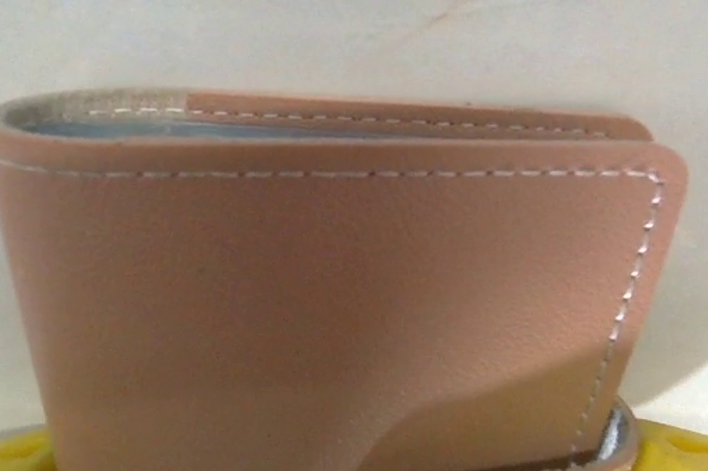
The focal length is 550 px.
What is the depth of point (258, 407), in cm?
6.2
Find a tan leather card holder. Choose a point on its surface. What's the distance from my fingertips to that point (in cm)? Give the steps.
Where the fingertips would meet: pixel (353, 448), depth ≈ 9.4 cm
Tan leather card holder: pixel (332, 331), depth ≈ 6.0 cm
Forward = object depth - fingertip depth = 6.0 - 9.4 = -3.4 cm
Right of the fingertips ≈ -0.3 cm
Down from the fingertips ≈ -2.5 cm
Straight-line distance = √(forward² + right² + down²) = √((-3.4)² + (-0.3)² + (-2.5)²) = 4.2 cm
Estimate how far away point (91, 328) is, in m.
0.056
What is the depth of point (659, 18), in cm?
6.7
